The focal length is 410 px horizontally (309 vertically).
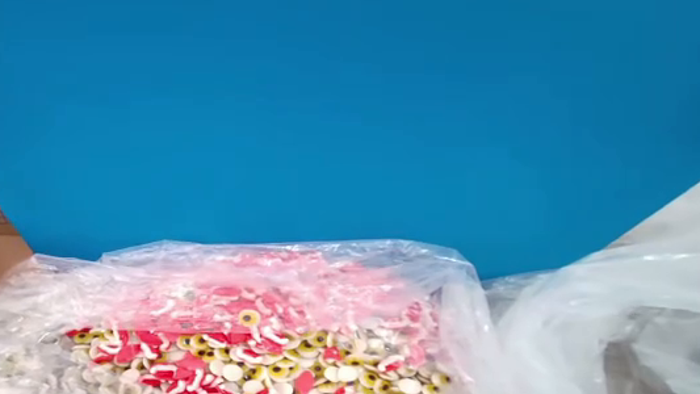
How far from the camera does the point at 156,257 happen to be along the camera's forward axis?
363 millimetres

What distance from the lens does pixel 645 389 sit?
0.487 m

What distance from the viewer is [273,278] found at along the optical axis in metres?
0.391

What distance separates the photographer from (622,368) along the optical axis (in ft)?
1.673

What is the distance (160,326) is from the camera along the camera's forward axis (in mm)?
359

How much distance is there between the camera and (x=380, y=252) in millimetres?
380

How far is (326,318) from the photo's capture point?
0.392m

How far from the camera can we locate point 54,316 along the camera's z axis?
1.137ft

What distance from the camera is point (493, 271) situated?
0.719 metres
